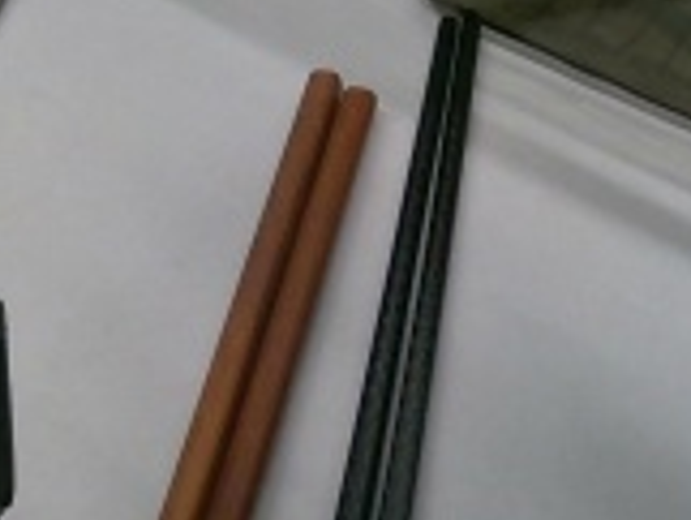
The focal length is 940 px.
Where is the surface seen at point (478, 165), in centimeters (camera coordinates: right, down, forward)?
(2.7, -2.0, 19.8)

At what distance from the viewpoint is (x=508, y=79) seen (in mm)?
213

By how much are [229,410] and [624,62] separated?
0.365 feet

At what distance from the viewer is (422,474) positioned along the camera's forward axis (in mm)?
156

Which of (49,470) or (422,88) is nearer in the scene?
(49,470)

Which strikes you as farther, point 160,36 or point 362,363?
point 160,36

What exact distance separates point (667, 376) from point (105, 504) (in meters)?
0.100

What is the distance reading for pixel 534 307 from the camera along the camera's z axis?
0.578 ft

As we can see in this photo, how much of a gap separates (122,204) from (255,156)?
0.030 m

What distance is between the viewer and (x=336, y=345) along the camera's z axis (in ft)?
0.565

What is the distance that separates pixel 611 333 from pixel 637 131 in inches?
2.05

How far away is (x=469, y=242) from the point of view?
0.186m

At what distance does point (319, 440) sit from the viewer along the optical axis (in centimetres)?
16.1

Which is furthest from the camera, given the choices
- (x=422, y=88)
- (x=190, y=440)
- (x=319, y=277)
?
(x=422, y=88)

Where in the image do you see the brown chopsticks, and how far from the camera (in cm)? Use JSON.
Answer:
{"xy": [233, 414], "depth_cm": 16.1}

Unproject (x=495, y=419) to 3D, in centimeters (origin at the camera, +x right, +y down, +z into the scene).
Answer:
(2.6, 2.7, 16.2)

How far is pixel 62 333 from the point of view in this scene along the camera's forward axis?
173 millimetres

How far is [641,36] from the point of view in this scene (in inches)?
7.69
